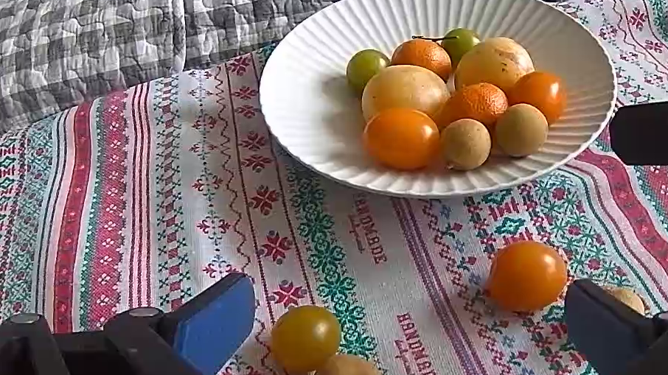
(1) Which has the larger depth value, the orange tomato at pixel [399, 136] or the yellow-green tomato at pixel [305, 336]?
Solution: The orange tomato lies farther out.
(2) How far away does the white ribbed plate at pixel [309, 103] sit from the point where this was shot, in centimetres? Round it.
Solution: Roughly 33 centimetres.
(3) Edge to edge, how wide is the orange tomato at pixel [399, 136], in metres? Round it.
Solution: Probably around 0.04 metres.
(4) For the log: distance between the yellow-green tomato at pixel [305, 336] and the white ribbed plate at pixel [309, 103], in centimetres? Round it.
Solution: ~15 centimetres
